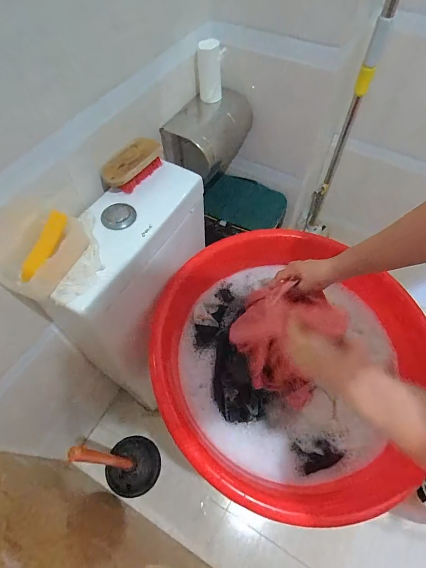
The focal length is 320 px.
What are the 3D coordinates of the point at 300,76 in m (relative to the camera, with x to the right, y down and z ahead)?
(0.207, -0.488, 0.764)

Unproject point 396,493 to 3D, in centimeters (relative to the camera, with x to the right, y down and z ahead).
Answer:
(27.1, 31.0, 48.0)

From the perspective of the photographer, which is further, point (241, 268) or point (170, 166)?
point (241, 268)

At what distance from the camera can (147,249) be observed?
54.5 centimetres

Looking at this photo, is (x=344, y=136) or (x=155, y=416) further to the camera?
(x=155, y=416)

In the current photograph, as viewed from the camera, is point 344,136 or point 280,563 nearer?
point 344,136

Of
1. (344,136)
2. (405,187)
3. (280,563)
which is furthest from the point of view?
(405,187)

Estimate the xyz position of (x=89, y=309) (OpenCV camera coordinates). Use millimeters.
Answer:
(-182, 38, 478)

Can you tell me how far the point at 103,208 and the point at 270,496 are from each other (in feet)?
1.730

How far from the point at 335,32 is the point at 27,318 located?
0.857 meters

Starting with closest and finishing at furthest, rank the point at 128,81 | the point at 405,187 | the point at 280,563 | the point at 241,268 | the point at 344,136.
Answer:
1. the point at 128,81
2. the point at 241,268
3. the point at 344,136
4. the point at 280,563
5. the point at 405,187

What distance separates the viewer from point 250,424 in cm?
59.2

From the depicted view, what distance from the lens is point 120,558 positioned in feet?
1.842

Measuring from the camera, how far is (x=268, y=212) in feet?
3.179

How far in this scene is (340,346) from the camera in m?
0.352

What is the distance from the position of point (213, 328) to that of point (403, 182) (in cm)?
117.0

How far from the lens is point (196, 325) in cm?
69.0

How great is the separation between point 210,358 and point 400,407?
39.9 centimetres

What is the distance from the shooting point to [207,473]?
1.597 feet

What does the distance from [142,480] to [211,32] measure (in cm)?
112.0

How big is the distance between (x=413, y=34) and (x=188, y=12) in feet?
1.518

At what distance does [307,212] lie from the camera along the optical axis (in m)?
1.075

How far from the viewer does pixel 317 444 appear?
576mm
